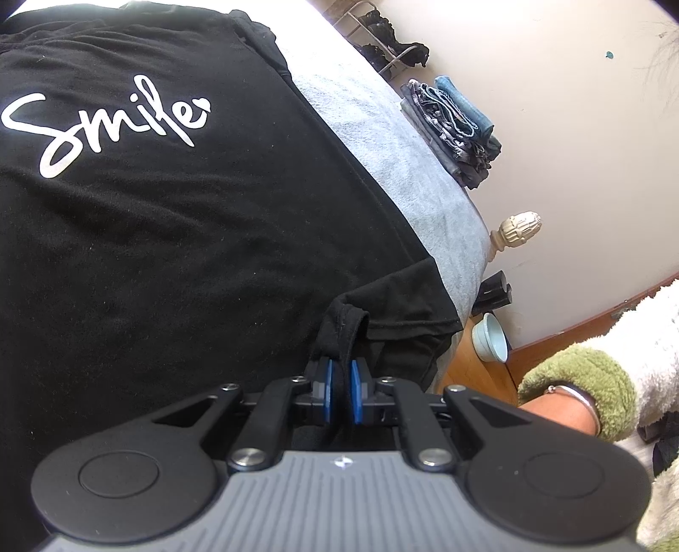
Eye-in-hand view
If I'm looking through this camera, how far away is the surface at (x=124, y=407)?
10.6 cm.
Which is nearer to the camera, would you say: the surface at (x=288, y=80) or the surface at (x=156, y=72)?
The surface at (x=156, y=72).
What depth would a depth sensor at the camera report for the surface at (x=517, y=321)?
179.8 cm.
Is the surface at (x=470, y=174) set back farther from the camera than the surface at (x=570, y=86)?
Nope.
